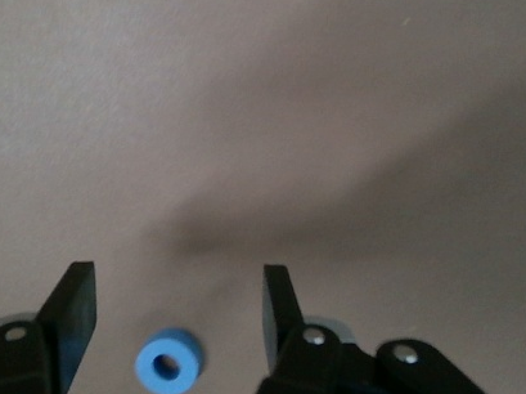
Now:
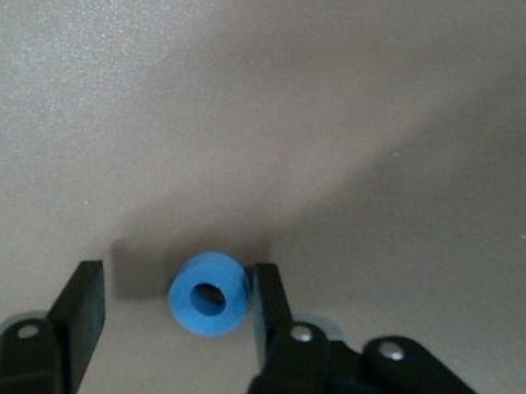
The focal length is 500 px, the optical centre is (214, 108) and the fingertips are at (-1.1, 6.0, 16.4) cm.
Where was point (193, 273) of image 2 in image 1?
[156, 345]
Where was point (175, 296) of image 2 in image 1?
[140, 364]
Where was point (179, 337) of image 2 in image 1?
out of view
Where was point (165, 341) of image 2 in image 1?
out of view
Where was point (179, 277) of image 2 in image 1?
[145, 348]
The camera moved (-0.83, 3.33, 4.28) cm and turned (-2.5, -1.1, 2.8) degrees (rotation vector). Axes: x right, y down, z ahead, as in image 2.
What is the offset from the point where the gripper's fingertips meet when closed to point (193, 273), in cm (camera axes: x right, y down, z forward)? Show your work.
In image 1: (156, 345)
Lens distortion: small
Corrected for the turn = (156, 345) rotated by (2.5, 1.1, -2.8) degrees = (178, 321)
Disparity in y = 321 − 273 = 48 px
Pixels from centre = 321 − 108 = 213 px
Depth = (focal length × move down − pixels from centre × move ahead) ÷ disparity = (500 × 3.33 − 213 × 4.28) ÷ 48 = (1665 − 911.64) ÷ 48 = 753.36 ÷ 48 = 15.7 cm
Right of the camera = (x − centre x) × depth ÷ focal length = (193 − 214) × 15.7 ÷ 500 = -0.7 cm
Down from the camera = (y − centre y) × depth ÷ focal length = (273 − 108) × 15.7 ÷ 500 = 5.2 cm
From the fingertips = (right, down, depth) − fingertips = (-0.7, 5.2, 15.7) − (-1.1, 6.0, 16.4) = (0.4, -0.8, -0.7) cm
Between the fingers? yes
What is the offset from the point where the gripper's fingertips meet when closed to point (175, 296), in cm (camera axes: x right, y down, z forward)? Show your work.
In image 1: (140, 364)
Lens distortion: small
Corrected for the turn = (140, 364) rotated by (2.5, 1.1, -2.8) degrees = (163, 339)
Disparity in y = 339 − 296 = 43 px
Pixels from centre = 339 − 108 = 231 px
Depth = (focal length × move down − pixels from centre × move ahead) ÷ disparity = (500 × 3.33 − 231 × 4.28) ÷ 43 = (1665 − 988.68) ÷ 43 = 676.32 ÷ 43 = 15.7 cm
Right of the camera = (x − centre x) × depth ÷ focal length = (175 − 214) × 15.7 ÷ 500 = -1.2 cm
Down from the camera = (y − centre y) × depth ÷ focal length = (296 − 108) × 15.7 ÷ 500 = 5.9 cm
From the fingertips = (right, down, depth) − fingertips = (-1.2, 5.9, 15.7) − (-1.1, 6.0, 16.4) = (-0.1, -0.1, -0.7) cm
Between the fingers? yes
